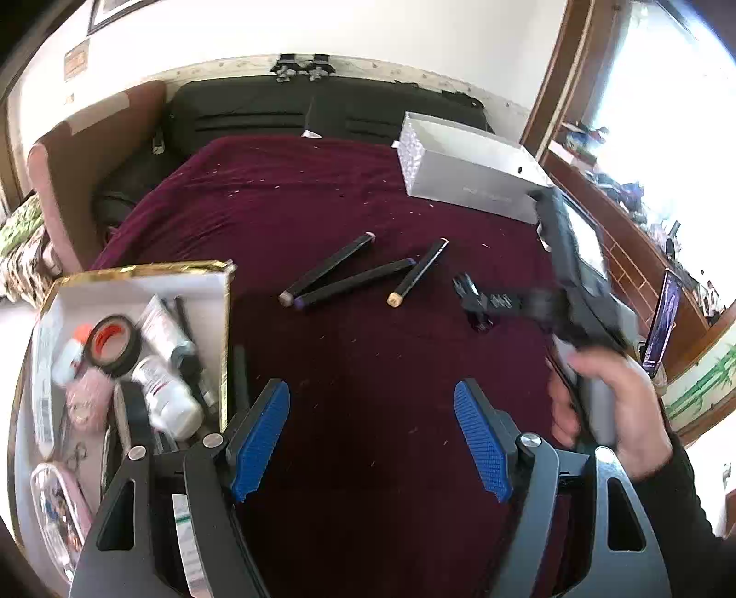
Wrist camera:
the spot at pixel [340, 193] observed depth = 412 mm
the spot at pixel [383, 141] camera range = 1279 mm
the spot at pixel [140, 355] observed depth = 185 mm
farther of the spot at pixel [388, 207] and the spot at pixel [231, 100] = the spot at pixel [231, 100]
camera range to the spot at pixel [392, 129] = 1247 mm
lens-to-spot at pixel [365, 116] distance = 1183 mm
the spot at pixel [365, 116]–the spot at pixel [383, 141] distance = 171 mm
